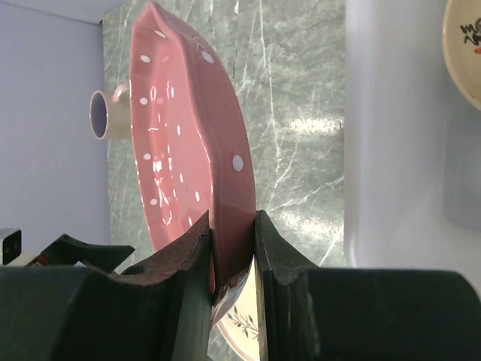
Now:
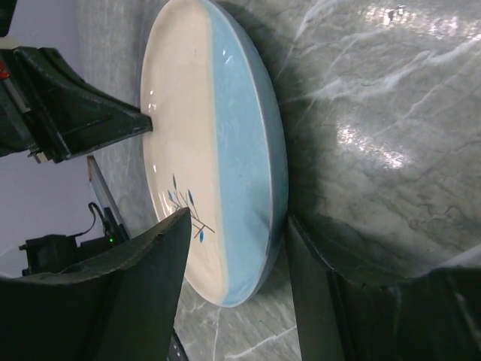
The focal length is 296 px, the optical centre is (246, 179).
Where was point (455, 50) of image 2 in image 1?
[316, 190]
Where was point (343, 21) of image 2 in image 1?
[288, 183]
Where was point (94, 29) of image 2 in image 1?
[131, 182]
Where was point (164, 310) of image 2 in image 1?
on the gripper
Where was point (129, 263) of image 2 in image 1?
on the gripper
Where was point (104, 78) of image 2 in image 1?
[140, 211]
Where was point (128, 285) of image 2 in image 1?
on the gripper
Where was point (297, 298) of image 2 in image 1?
on the gripper
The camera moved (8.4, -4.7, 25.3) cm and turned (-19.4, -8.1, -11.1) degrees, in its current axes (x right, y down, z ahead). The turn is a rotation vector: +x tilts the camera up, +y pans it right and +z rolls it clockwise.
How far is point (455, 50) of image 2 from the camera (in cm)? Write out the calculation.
Match in image 1: (316, 190)
Lens distortion: small
With the camera's turn undone = (316, 190) rotated by (19.4, 8.1, 11.1) degrees = (372, 105)
Shift in x = 372 - 455 = -83 px
Pixels from centre = 372 - 246 = 126 px
Depth = (focal length × move right - pixels from centre × move ahead) / shift = (296 × 8.4 - 126 × 25.3) / (-83) = (2486.4 - 3187.8) / (-83) = -701.4 / (-83) = 8.5 cm
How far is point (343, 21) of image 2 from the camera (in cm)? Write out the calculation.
Match in image 1: (288, 183)
Lens distortion: small
With the camera's turn undone = (288, 183) rotated by (19.4, 8.1, 11.1) degrees = (344, 92)
Shift in y = 92 - 21 = 71 px
Pixels from centre = 92 - 179 = -87 px
Depth = (focal length × move down - pixels from centre × move ahead) / shift = (296 × (-4.7) - (-87) × 25.3) / 71 = (-1391.2 - (-2201.1)) / 71 = 809.9 / 71 = 11.4 cm
